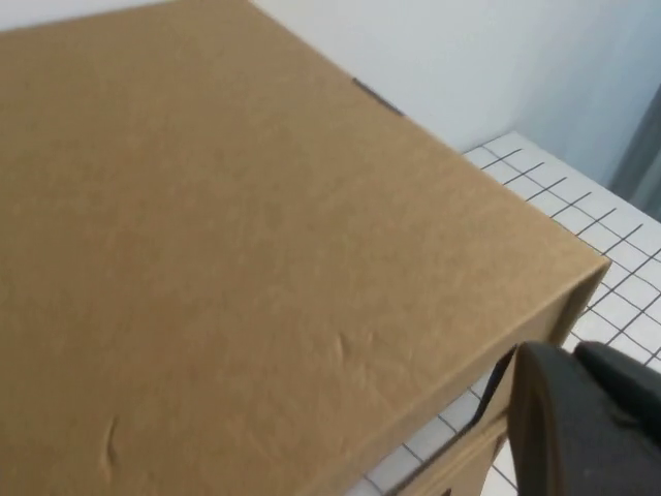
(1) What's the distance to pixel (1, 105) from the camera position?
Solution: ~12.3 in.
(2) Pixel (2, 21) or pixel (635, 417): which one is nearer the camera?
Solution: Pixel (635, 417).
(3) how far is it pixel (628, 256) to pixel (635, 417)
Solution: ~29.9 in.
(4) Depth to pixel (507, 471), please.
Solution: ~21.5 in.
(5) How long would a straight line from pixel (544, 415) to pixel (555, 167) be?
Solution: ~34.1 in.
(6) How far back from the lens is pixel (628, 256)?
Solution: ~30.6 in.
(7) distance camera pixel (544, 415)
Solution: ~3.6 in.
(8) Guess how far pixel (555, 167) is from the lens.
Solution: ~35.4 in.
